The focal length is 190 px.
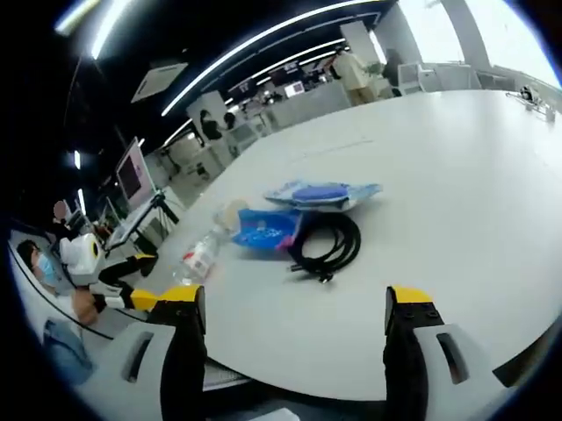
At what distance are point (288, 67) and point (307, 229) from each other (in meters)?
3.703

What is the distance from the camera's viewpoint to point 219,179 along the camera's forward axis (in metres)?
0.864

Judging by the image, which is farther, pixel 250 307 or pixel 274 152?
pixel 274 152

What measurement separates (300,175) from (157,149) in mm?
5231

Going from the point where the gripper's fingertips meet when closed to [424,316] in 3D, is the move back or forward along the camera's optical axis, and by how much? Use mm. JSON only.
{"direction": "back", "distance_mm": 67}

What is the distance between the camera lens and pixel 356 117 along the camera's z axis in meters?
0.744

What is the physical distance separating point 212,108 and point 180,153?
147.1 centimetres

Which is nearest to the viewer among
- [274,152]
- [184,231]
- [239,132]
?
[184,231]

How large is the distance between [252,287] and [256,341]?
9.2cm

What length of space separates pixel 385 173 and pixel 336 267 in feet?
0.758

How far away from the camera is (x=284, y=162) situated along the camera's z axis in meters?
0.631

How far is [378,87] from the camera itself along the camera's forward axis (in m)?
2.525

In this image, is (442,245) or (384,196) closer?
(442,245)

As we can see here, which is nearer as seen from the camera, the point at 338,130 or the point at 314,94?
the point at 338,130

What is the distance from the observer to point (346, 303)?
0.184 m

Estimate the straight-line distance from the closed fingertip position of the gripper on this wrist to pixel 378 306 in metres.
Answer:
0.106

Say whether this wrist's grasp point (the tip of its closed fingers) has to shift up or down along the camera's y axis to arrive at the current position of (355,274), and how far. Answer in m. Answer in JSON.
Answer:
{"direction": "down", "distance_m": 0.031}

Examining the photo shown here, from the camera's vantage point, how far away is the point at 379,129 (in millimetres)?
529

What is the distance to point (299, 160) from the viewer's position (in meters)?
0.589

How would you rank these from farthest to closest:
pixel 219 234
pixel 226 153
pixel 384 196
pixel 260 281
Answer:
pixel 226 153 → pixel 219 234 → pixel 384 196 → pixel 260 281

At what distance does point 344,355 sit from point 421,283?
114mm

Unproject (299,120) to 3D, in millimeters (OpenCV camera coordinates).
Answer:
(59, -623, 1261)

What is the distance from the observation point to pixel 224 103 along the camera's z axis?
3.925 m

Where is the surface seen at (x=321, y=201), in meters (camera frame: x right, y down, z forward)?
(0.042, -0.006, 0.250)

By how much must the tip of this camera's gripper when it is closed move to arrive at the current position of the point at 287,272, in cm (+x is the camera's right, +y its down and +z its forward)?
(-1.6, 4.3, 13.3)

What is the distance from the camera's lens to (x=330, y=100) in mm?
1143

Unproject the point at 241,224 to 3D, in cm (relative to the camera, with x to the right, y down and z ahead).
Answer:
(-9.5, 3.7, 34.3)
